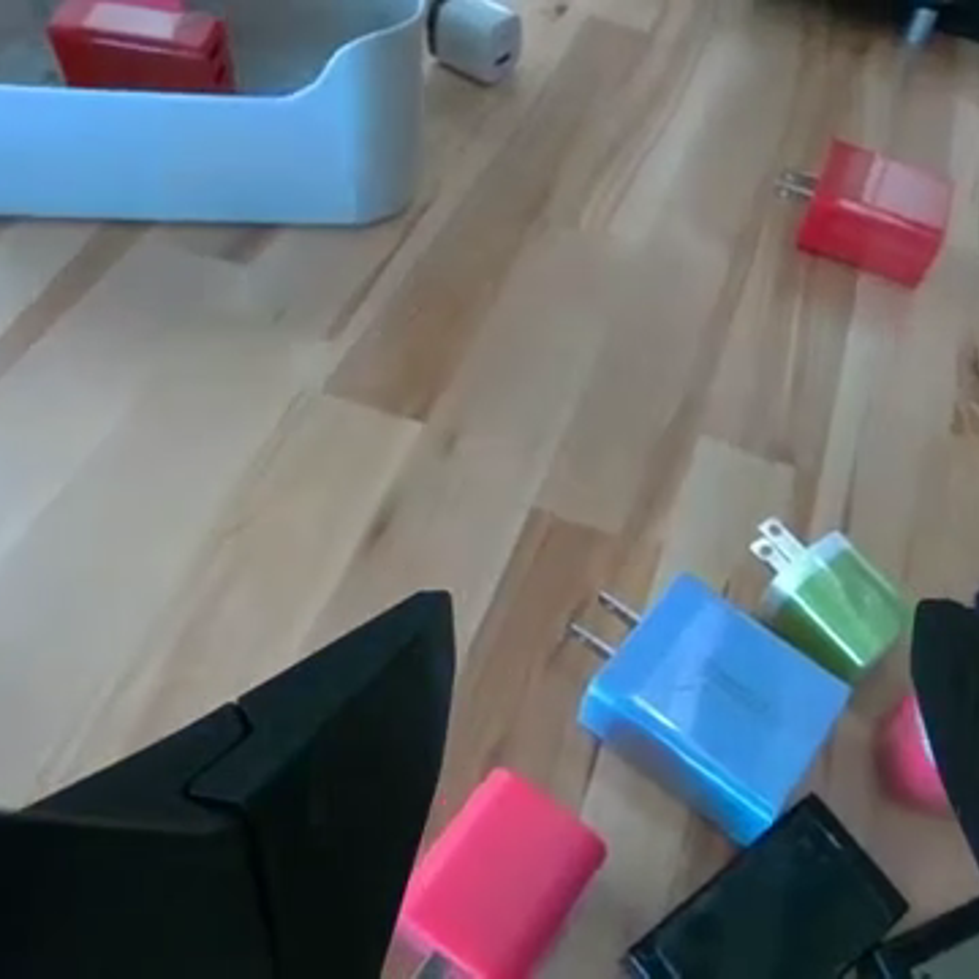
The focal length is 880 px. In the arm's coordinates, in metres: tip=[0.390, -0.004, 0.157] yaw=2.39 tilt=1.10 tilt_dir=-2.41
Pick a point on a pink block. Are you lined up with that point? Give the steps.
Pink block: at (504, 857)
Going straight down, the gripper lands at: (569, 925)
Error right in the image: about -0.014 m
Error up in the image: about 0.013 m
Image right, in the arm's axes = (cos(yaw), sin(yaw)) = (cos(2.39), sin(2.39)) = (-0.731, 0.683)
Image up, in the arm's axes = (-sin(yaw), cos(yaw)) = (-0.683, -0.731)
Move = error right * image right + error up * image up = -0.014 * (-0.731, 0.683) + 0.013 * (-0.683, -0.731) = (0.001, -0.019) m
New position = tip + move = (0.390, -0.004) + (0.001, -0.019) = (0.391, -0.023) m
Distance to move = sqrt(0.001^2 + (-0.019)^2) = 0.019 m
Lined up (within 0.02 m)? 0.019 < 0.02, so yes
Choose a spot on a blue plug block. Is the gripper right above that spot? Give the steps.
Blue plug block: at (719, 700)
Going straight down, the gripper lands at: (569, 925)
Error right in the image: about 0.037 m
Error up in the image: about 0.055 m
Image right, in the arm's axes = (cos(yaw), sin(yaw)) = (cos(2.39), sin(2.39)) = (-0.731, 0.683)
Image up, in the arm's axes = (-sin(yaw), cos(yaw)) = (-0.683, -0.731)
Move = error right * image right + error up * image up = 0.037 * (-0.731, 0.683) + 0.055 * (-0.683, -0.731) = (-0.065, -0.015) m
New position = tip + move = (0.390, -0.004) + (-0.065, -0.015) = (0.325, -0.019) m
Distance to move = sqrt((-0.065)^2 + (-0.015)^2) = 0.067 m
Lined up (within 0.02 m)? 0.067 >= 0.02, so no
